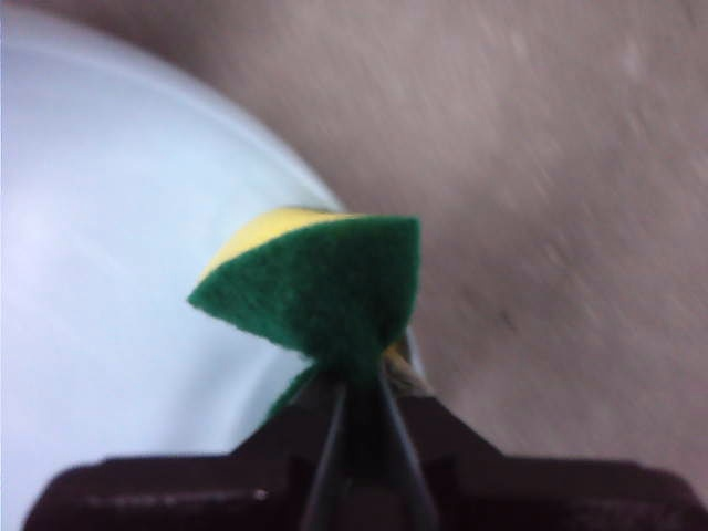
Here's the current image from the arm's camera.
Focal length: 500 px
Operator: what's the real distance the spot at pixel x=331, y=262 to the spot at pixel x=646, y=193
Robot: Roughly 265 millimeters in a straight line.
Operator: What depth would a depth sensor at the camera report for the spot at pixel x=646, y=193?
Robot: Looks like 305 millimeters.
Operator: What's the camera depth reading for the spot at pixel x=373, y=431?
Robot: Close to 110 millimeters.
